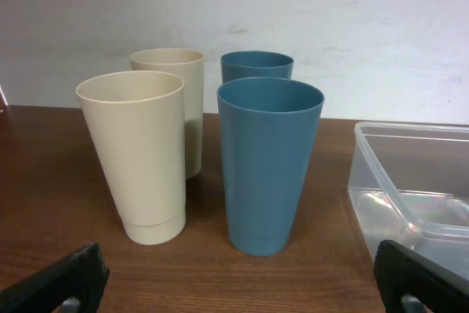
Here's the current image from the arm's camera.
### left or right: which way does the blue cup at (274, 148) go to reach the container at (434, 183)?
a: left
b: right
b: right

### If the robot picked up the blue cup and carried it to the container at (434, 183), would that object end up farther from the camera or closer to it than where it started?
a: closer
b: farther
b: farther

